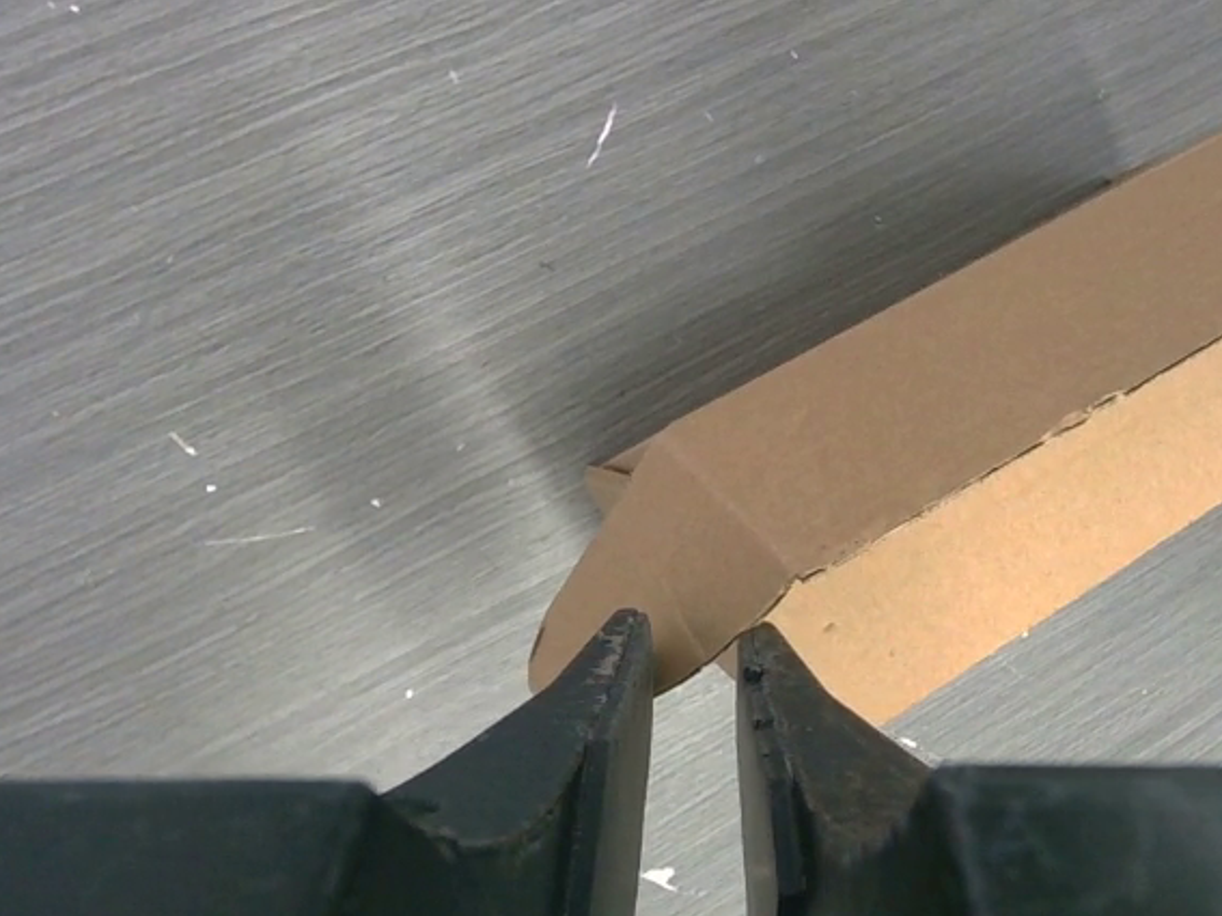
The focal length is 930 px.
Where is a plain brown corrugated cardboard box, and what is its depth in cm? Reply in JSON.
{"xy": [923, 483], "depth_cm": 17.8}
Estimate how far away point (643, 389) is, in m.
0.361
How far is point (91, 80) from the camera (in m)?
0.305
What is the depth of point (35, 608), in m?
0.318
